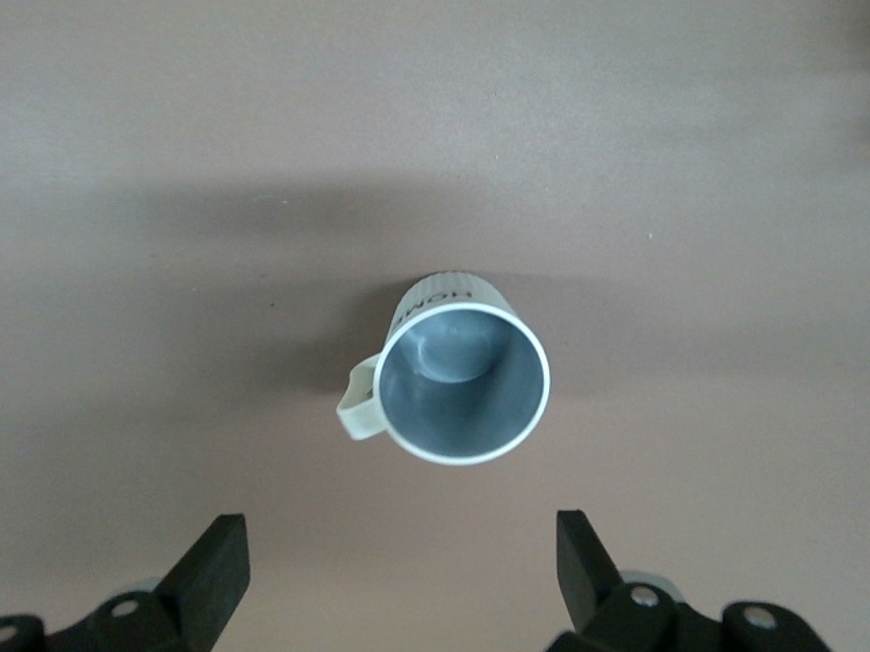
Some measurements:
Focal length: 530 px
sideways offset of the white cup from fingertips: Right 2.5 centimetres
fingertips to the white cup along approach axis: 18.9 centimetres
